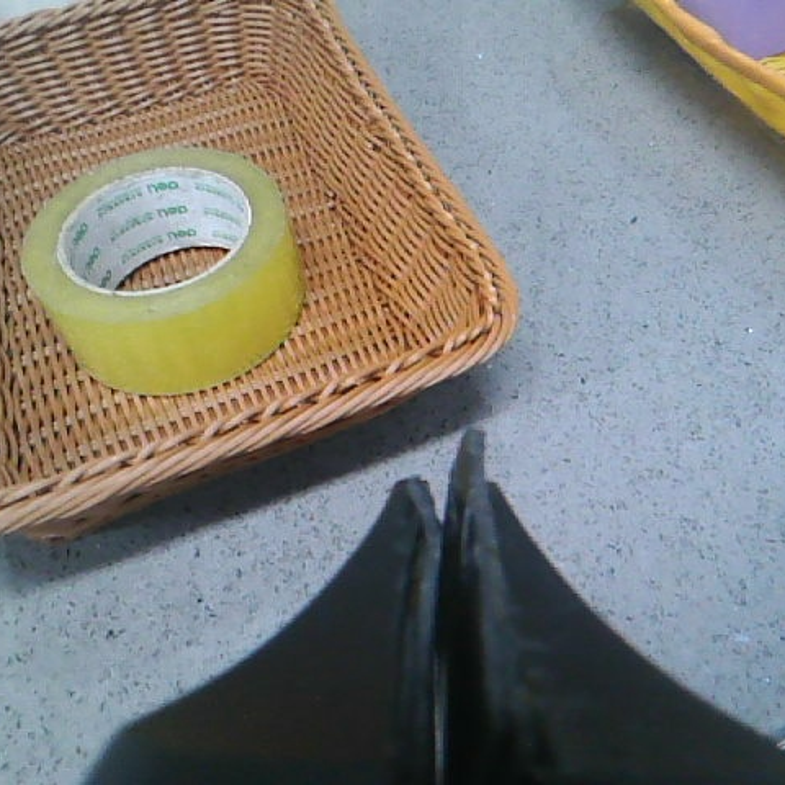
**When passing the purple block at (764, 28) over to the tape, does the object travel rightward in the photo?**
no

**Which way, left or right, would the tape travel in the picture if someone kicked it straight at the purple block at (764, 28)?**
right

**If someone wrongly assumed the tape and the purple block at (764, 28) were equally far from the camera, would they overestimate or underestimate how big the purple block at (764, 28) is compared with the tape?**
underestimate

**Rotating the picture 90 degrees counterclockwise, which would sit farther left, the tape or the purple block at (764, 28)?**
the purple block

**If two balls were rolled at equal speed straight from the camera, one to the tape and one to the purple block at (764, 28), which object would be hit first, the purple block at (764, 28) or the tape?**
the tape

